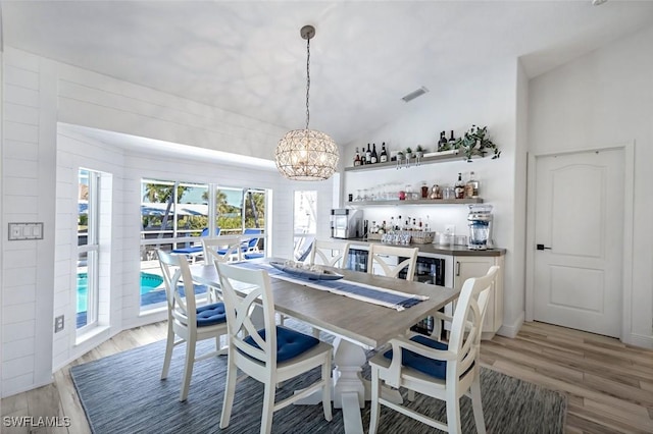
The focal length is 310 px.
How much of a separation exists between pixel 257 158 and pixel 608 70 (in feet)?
13.4

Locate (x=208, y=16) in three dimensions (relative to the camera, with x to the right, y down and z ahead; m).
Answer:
(-0.88, -1.50, 2.29)

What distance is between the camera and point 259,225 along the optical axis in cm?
503

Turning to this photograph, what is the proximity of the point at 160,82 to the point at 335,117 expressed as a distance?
6.86ft

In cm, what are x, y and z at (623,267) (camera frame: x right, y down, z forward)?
(318, 54, 327)

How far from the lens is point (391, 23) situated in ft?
8.75

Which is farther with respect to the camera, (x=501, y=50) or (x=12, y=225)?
(x=501, y=50)

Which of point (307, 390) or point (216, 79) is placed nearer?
point (307, 390)

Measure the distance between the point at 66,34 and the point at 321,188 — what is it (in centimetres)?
361

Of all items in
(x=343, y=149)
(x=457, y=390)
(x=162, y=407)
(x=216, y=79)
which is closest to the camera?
(x=457, y=390)

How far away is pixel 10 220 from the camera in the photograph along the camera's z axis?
220 cm

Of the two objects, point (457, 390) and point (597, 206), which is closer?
point (457, 390)

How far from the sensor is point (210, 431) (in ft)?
6.12

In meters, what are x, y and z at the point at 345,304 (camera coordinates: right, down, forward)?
(0.11, 0.51, 1.77)

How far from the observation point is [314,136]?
237 cm

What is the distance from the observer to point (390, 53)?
3025 mm

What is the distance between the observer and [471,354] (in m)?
1.67

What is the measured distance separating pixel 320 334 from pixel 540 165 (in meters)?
3.38

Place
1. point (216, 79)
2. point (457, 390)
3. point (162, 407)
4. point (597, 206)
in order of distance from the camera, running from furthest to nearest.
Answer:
point (597, 206)
point (216, 79)
point (162, 407)
point (457, 390)

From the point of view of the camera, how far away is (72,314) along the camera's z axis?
2.81 meters

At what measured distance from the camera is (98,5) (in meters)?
2.04

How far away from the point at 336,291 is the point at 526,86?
363 cm

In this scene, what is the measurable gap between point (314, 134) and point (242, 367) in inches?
66.4
